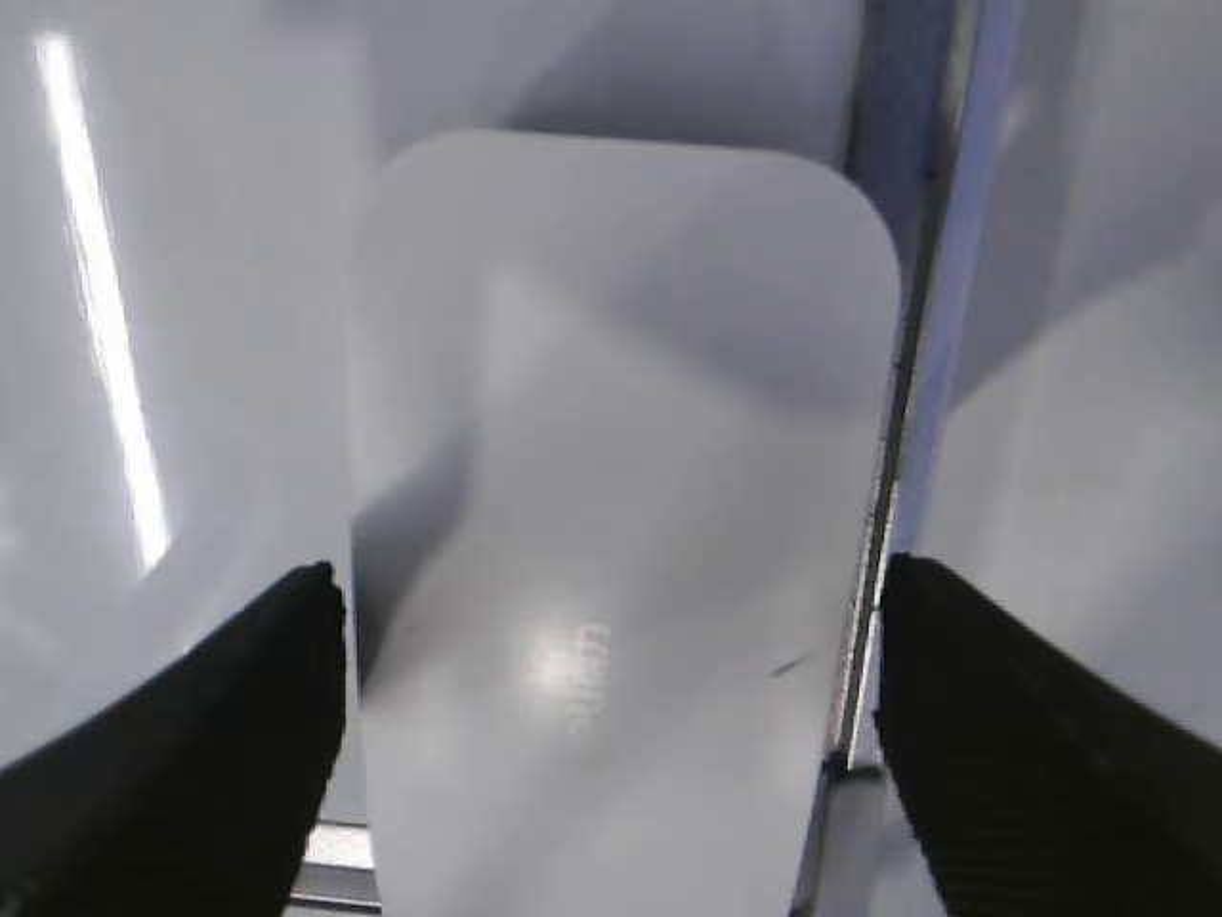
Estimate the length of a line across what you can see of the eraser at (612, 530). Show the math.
Physical size ~ 5.8 cm
Edge pixels: (358, 521), (859, 539)
Apparent size = sqrt((859 - 358)**2 + (539 - 521)**2) = 501 px
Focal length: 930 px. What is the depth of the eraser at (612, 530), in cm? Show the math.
Distance = focal length * physical size / apparent size = 930 * 5.8 / 501 = 10.8 cm
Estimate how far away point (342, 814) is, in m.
0.171
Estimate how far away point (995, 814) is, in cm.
8.8
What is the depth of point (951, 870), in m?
0.098
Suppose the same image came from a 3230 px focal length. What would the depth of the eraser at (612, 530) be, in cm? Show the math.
Distance = focal length * physical size / apparent size = 3230 * 5.8 / 501 = 37.4 cm
